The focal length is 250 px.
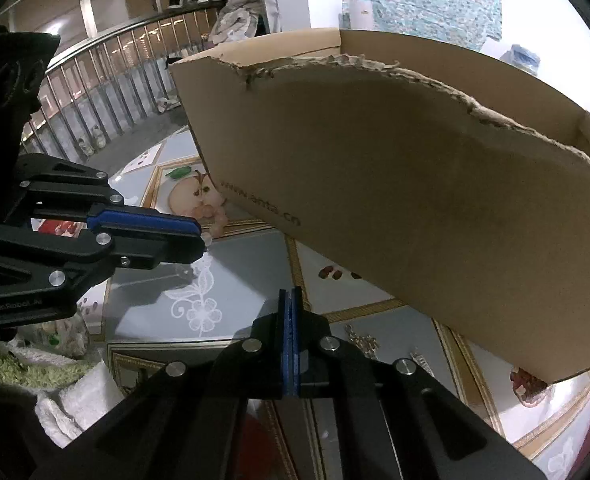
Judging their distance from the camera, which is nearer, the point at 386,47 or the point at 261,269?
the point at 261,269

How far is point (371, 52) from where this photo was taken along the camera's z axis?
0.208m

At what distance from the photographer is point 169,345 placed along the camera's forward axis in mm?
113

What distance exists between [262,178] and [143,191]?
0.157 metres

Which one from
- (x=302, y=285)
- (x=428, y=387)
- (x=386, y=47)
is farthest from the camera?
(x=386, y=47)

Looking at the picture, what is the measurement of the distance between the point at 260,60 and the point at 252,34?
1991 millimetres

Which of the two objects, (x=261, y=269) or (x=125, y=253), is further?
(x=261, y=269)

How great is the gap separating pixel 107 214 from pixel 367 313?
13.0 cm

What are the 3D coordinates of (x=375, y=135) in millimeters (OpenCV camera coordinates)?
(26, -33, 70)

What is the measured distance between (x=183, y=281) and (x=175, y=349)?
44 mm

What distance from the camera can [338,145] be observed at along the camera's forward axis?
8.3 cm

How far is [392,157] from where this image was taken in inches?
2.84

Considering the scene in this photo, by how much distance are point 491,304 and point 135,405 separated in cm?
13.3

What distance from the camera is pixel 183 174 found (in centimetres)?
21.7

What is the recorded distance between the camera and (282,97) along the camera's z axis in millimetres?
82

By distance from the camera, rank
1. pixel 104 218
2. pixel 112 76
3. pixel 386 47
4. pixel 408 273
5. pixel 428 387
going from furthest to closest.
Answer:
pixel 112 76 → pixel 386 47 → pixel 408 273 → pixel 104 218 → pixel 428 387

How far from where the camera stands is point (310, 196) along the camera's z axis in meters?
0.114

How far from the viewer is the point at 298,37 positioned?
163mm

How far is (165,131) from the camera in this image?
5.185ft

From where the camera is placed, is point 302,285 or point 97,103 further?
point 97,103

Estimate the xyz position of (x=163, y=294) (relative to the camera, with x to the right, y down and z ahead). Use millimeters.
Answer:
(-82, 34, 134)

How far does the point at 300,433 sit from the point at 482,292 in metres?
0.101

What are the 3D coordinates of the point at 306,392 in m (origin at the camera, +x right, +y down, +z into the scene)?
(0.004, 0.046, 0.064)
